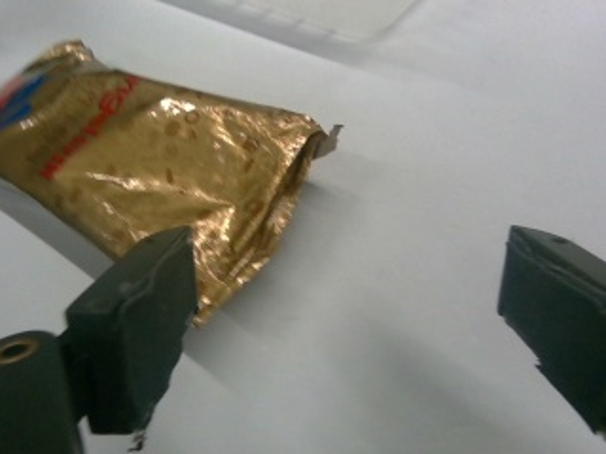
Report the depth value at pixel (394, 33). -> It's 237 millimeters away.
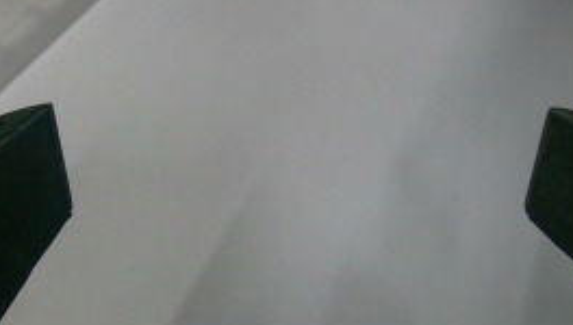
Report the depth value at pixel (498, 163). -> It's 151 millimeters away.
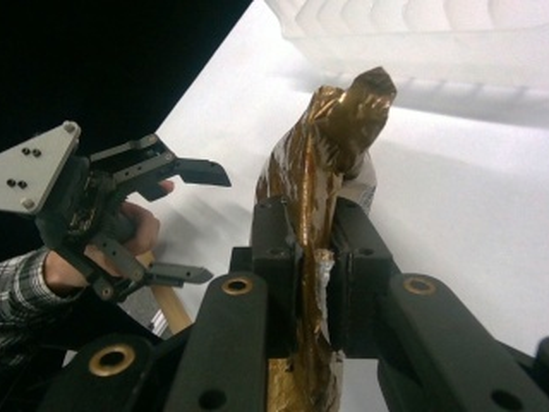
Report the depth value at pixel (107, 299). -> It's 247 millimeters away.
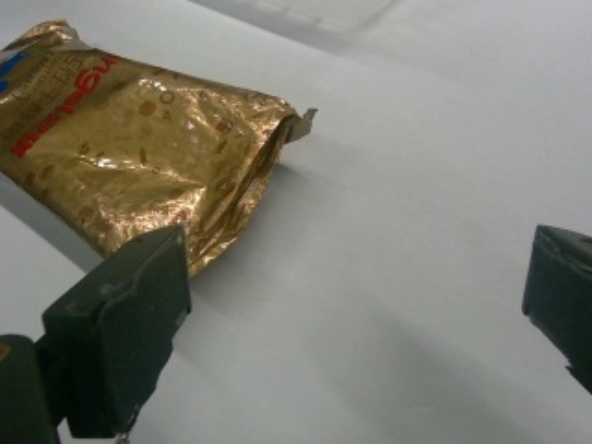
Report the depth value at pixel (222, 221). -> It's 139 millimeters away.
